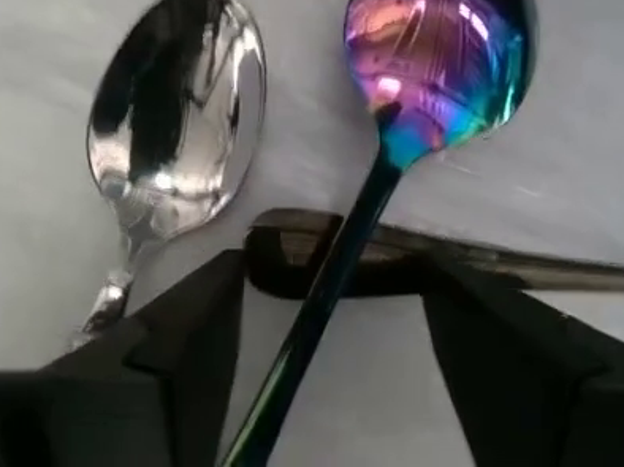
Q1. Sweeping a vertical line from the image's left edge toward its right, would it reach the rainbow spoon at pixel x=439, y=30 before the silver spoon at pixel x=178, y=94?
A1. no

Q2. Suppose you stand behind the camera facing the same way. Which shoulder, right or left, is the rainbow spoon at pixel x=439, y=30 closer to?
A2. right

